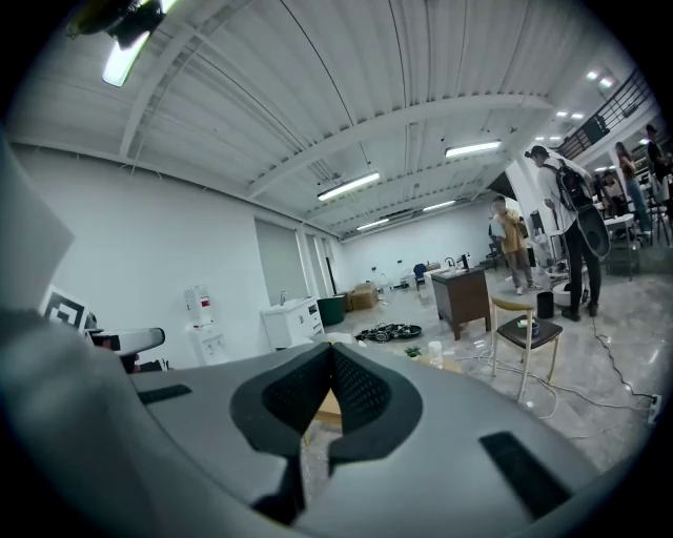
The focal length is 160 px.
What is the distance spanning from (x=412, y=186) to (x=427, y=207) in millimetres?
1316

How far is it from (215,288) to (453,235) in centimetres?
637.7

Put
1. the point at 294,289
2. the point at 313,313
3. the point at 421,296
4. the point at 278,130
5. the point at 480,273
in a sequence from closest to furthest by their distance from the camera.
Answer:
the point at 480,273 → the point at 278,130 → the point at 313,313 → the point at 294,289 → the point at 421,296

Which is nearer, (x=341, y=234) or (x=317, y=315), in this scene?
(x=317, y=315)

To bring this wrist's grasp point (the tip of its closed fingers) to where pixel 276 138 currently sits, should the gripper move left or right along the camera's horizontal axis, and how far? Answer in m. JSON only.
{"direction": "left", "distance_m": 0.732}

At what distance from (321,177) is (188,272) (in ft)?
8.467

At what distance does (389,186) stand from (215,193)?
11.478ft

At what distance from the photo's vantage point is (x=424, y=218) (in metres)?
4.875

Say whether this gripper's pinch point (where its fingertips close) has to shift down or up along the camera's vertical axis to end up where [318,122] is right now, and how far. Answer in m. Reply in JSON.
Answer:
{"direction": "up", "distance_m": 1.783}

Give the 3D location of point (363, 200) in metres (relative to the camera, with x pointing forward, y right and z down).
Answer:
(4.046, 0.767, -1.721)

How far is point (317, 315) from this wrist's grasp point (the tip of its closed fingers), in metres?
2.984

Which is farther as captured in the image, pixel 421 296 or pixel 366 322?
pixel 421 296

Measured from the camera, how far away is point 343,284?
5200 mm

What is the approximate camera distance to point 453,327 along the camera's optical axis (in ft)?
4.887

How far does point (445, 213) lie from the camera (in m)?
4.634

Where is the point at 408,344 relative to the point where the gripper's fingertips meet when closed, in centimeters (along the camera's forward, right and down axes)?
(169.4, 95.5, 97.8)

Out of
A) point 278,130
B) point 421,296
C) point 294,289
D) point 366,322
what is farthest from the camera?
point 421,296

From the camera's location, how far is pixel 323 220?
479.0cm

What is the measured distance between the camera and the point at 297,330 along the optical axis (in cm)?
227.5

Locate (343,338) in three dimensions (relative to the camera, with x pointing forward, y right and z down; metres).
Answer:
(1.981, 0.114, 0.994)

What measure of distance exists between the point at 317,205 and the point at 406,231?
316.3cm

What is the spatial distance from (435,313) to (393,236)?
3.303m

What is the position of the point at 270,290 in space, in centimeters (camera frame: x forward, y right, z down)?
(278.5, -118.1, 48.9)

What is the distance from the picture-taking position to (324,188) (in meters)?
3.164

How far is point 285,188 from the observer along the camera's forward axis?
2.787 metres

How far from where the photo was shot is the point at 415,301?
3740 mm

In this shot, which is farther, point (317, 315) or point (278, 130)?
point (317, 315)
